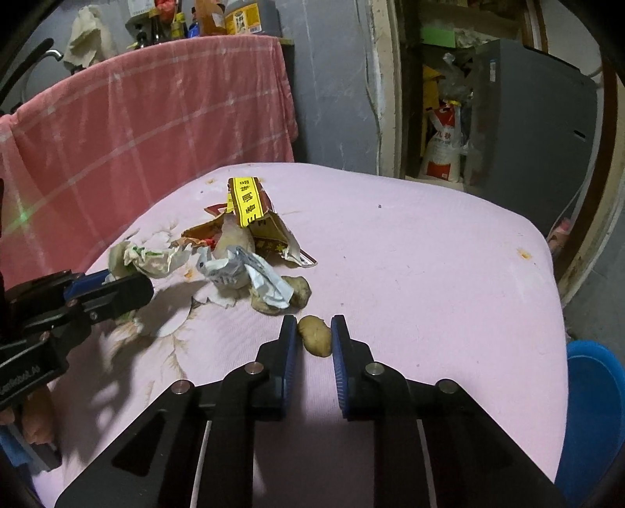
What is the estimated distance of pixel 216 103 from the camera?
33.2 cm

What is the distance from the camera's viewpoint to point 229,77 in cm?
32.6

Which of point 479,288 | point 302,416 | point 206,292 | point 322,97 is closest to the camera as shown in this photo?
point 302,416

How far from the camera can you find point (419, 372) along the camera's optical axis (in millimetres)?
94

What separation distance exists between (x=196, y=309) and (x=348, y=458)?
0.114 meters

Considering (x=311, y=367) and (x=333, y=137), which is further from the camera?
(x=333, y=137)

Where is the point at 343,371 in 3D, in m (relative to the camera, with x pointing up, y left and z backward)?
(-0.040, -0.012, -0.079)

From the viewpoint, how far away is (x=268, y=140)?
1.557 ft

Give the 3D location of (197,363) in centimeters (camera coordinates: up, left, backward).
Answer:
(-5.2, 5.7, -10.3)

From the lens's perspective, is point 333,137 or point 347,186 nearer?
point 347,186

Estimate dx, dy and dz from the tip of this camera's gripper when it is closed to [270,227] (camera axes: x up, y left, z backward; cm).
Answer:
(5.7, 2.6, -1.9)

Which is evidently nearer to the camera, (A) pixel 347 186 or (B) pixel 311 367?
(B) pixel 311 367

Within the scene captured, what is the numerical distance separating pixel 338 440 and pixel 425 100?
60.42 inches

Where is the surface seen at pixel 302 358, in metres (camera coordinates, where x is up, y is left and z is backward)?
(-0.047, 0.003, -0.108)

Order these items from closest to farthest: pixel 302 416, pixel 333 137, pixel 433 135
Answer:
pixel 302 416 → pixel 333 137 → pixel 433 135

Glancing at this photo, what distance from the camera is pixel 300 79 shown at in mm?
497

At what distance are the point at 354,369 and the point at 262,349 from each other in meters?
0.038

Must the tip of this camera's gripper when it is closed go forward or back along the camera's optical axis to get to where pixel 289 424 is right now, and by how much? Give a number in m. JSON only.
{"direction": "back", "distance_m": 0.046}

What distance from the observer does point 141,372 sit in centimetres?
9.8

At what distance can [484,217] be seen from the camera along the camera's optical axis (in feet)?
0.560

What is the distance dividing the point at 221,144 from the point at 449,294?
42.3 centimetres

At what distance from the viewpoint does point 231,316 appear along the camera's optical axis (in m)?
0.127

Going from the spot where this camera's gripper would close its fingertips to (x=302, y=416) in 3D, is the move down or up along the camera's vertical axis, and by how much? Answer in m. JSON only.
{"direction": "down", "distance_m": 0.029}

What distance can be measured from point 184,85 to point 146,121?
0.286ft

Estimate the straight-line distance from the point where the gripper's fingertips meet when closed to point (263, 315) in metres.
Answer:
0.028

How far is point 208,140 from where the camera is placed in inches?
13.87

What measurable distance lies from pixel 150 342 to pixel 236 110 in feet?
1.392
